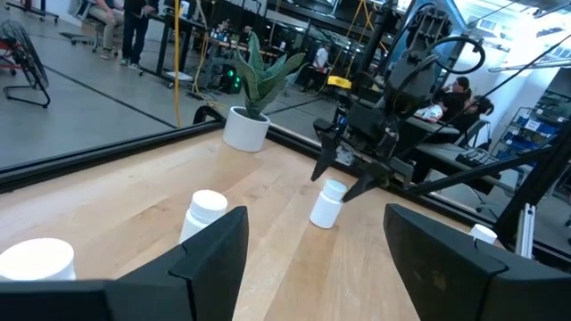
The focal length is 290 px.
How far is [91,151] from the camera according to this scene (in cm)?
41.7

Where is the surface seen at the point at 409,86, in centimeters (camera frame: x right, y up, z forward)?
(17.2, 11.0, 40.5)

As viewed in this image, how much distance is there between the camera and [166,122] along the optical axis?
2991mm

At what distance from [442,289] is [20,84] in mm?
3689

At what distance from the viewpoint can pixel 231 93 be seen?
16.574 ft

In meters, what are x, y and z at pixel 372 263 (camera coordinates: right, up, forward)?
(0.124, -0.146, 0.421)

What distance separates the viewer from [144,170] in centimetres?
44.8

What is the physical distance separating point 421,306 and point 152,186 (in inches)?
16.02

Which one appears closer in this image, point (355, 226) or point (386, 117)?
point (386, 117)

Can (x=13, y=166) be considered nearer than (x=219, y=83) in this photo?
Yes

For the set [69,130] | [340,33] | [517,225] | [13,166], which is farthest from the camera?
[340,33]

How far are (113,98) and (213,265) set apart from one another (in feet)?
12.03

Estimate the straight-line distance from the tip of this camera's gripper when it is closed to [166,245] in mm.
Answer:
268

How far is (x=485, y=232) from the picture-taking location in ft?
1.57

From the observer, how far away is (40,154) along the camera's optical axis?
182.4 cm

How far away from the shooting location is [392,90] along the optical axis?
41.8cm

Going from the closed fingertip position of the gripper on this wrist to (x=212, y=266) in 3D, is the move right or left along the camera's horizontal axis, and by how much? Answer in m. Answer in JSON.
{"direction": "left", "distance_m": 0.028}

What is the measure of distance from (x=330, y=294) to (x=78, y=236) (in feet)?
0.92

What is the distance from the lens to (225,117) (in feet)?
2.38

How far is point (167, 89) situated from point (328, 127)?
4185mm

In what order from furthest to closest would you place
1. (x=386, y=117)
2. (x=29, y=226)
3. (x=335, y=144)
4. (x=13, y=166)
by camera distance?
(x=335, y=144), (x=386, y=117), (x=13, y=166), (x=29, y=226)

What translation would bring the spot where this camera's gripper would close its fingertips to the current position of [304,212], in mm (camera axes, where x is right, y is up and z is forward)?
(19, -64, 382)

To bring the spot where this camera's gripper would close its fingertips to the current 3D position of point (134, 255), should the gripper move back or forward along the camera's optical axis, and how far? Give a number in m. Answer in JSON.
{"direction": "forward", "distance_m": 0.184}

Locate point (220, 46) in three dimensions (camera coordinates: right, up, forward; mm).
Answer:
(-1086, 1897, 4667)

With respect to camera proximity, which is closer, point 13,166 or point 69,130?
point 13,166

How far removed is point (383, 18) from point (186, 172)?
119.4 centimetres

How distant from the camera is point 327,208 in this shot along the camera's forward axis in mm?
450
